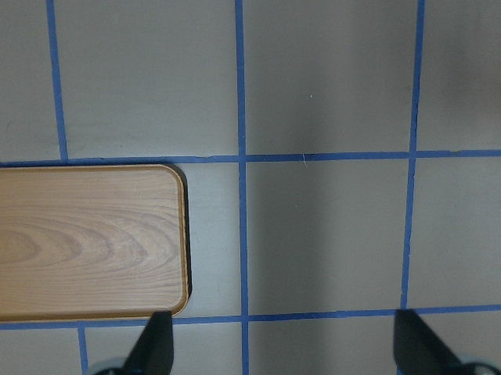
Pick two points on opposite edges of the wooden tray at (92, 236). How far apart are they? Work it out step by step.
Physical size ≈ 22.5 cm
Opposite edges: (91, 166), (95, 317)
Apparent size = √((95 - 91)² + (317 - 166)²) = 151 px
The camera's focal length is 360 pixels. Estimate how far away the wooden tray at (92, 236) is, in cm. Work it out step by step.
Depth = focal length × physical size / apparent size = 360 × 22.5 / 151 = 53.6 cm
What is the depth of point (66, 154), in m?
0.50
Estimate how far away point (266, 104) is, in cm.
49.8
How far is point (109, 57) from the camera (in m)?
0.48
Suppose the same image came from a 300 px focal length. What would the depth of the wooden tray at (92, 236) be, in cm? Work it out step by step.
Depth = focal length × physical size / apparent size = 300 × 22.5 / 151 = 44.7 cm
